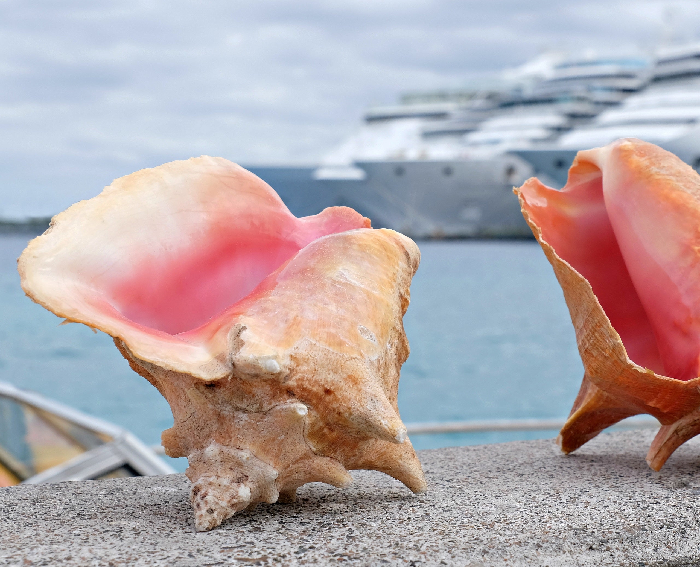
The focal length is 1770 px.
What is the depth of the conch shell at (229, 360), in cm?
87.9
